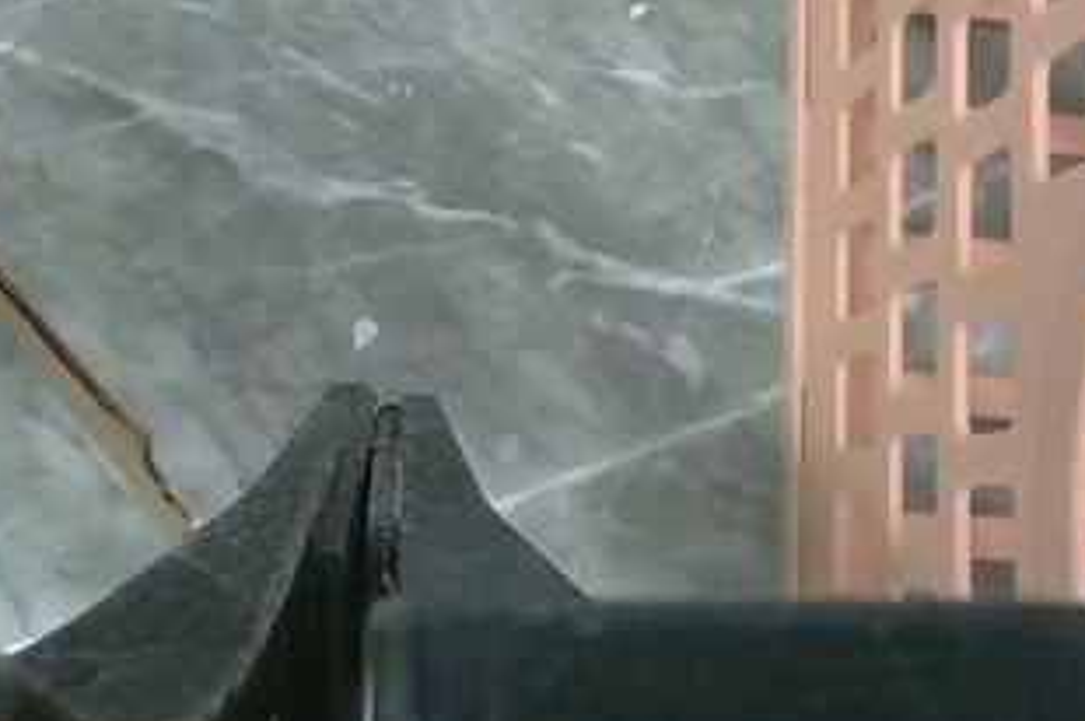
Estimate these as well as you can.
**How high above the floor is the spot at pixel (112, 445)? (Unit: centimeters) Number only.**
0.0

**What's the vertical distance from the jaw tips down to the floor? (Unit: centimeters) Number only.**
8.0

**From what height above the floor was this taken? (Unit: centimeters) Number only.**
22.9

